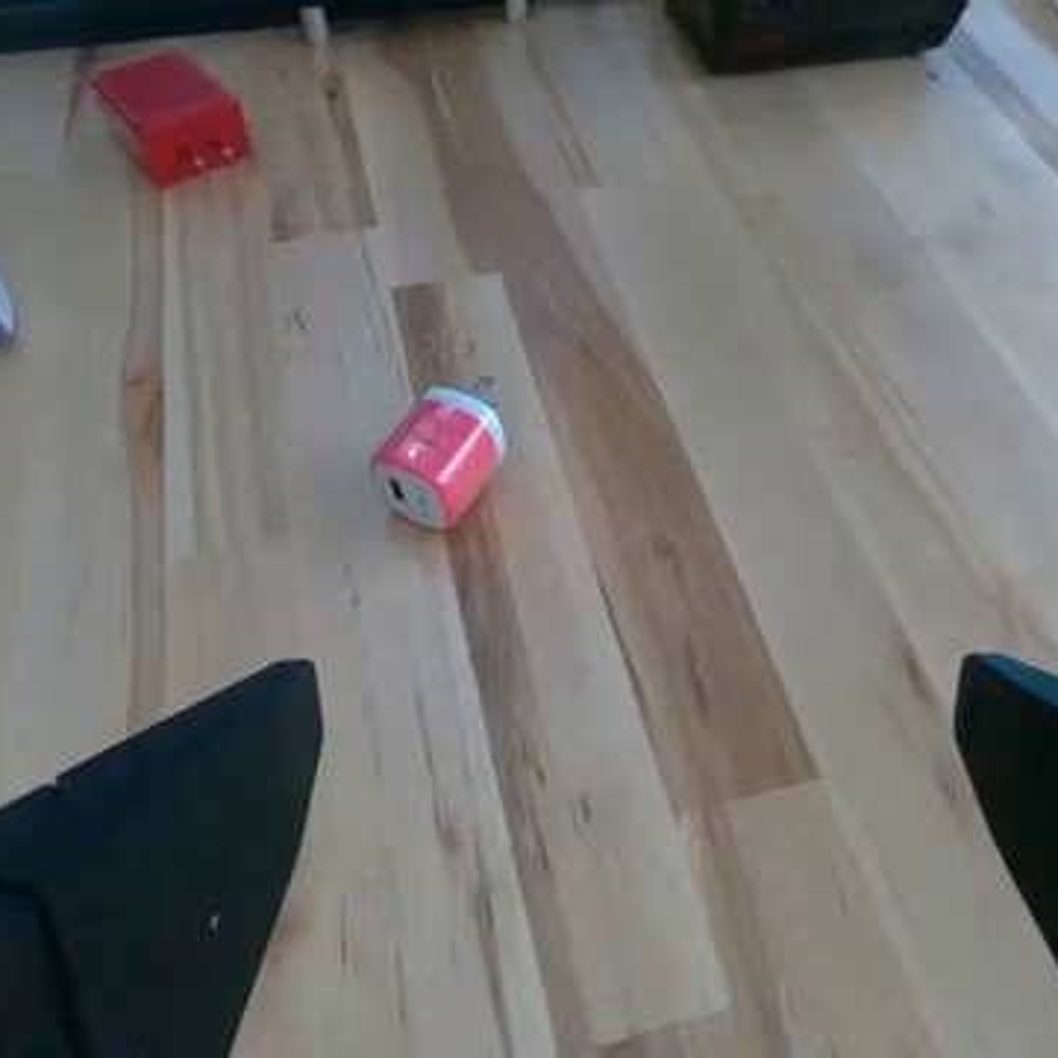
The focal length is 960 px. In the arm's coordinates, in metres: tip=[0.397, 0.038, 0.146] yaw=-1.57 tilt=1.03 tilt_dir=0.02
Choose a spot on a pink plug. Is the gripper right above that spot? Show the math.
Pink plug: pixel (436, 462)
Spot straight below the gripper: (634, 1000)
Offset right in the image ≈ -0.056 m
Offset up in the image ≈ 0.144 m
Image right, in the arm's axes = (cos(yaw), sin(yaw)) = (cos(-1.57), sin(-1.57)) = (0.001, -1.000)
Image up, in the arm's axes = (-sin(yaw), cos(yaw)) = (1.000, 0.001)
Move = offset right × image right + offset up × image up = -0.056 × (0.001, -1.000) + 0.144 × (1.000, 0.001) = (0.144, 0.056) m
Goal = tip + move = (0.397, 0.038) + (0.144, 0.056) = (0.541, 0.094) m
Distance to move = √(0.144² + 0.056²) = 0.155 m
Lined up (within 0.02 m)? 0.155 ≥ 0.02, so no
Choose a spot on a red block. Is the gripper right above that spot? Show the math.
Red block: pixel (171, 121)
Spot straight below the gripper: (634, 1000)
Offset right in the image ≈ -0.182 m
Offset up in the image ≈ 0.327 m
Image right, in the arm's axes = (cos(yaw), sin(yaw)) = (cos(-1.57), sin(-1.57)) = (0.001, -1.000)
Image up, in the arm's axes = (-sin(yaw), cos(yaw)) = (1.000, 0.001)
Move = offset right × image right + offset up × image up = -0.182 × (0.001, -1.000) + 0.327 × (1.000, 0.001) = (0.327, 0.182) m
Goal = tip + move = (0.397, 0.038) + (0.327, 0.182) = (0.724, 0.220) m
Distance to move = √(0.327² + 0.182²) = 0.374 m
Lined up (within 0.02 m)? 0.374 ≥ 0.02, so no
